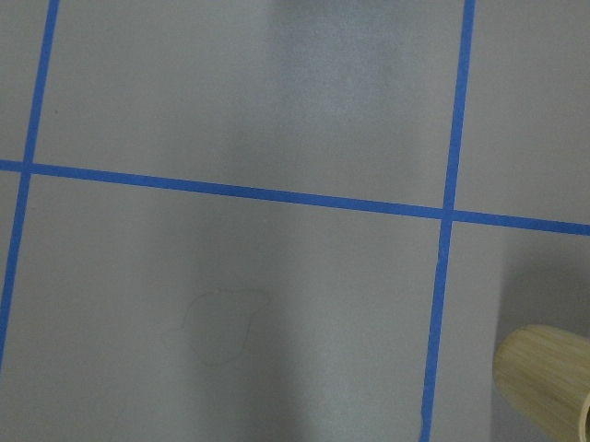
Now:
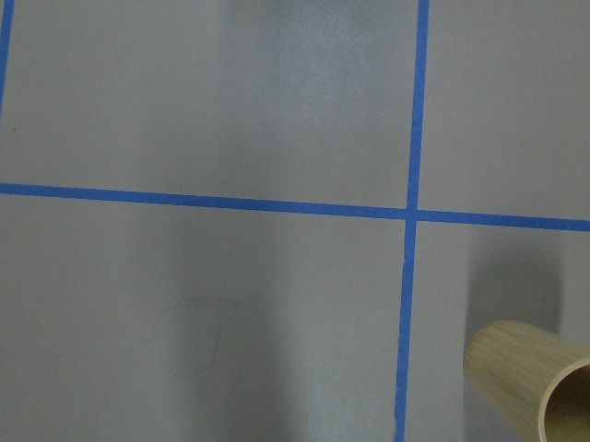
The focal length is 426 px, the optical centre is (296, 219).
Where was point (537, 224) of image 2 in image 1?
[575, 230]
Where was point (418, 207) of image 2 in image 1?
[455, 207]
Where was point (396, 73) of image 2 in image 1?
[439, 72]
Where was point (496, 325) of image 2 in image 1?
[528, 329]
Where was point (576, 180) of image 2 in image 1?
out of view
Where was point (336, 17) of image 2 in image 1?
[380, 14]
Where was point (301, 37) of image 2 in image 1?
[345, 33]
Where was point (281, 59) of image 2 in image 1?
[324, 54]
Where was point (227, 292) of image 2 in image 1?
[259, 282]
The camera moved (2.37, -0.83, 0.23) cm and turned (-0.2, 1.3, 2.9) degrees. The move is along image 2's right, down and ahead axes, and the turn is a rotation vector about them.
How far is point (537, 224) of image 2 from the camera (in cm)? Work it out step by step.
Same point in image 1: (575, 230)
Lens distortion: small
Corrected for the turn = (575, 230) rotated by (0.2, -1.3, -2.9) degrees = (562, 215)
Disparity in x = 562 - 537 = 25 px
Pixels from centre = 562 - 296 = 266 px
Depth = (focal length × move right - pixels from centre × move ahead) / disparity = (426 × 2.37 - 266 × 0.23) / 25 = (1009.62 - 61.18) / 25 = 948.44 / 25 = 37.9 cm
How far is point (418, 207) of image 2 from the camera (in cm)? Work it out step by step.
Same point in image 1: (455, 207)
Lens distortion: small
Corrected for the turn = (455, 207) rotated by (0.2, -1.3, -2.9) degrees = (443, 198)
Disparity in x = 443 - 418 = 25 px
Pixels from centre = 443 - 296 = 147 px
Depth = (focal length × move right - pixels from centre × move ahead) / disparity = (426 × 2.37 - 147 × 0.23) / 25 = (1009.62 - 33.81) / 25 = 975.81 / 25 = 39.0 cm
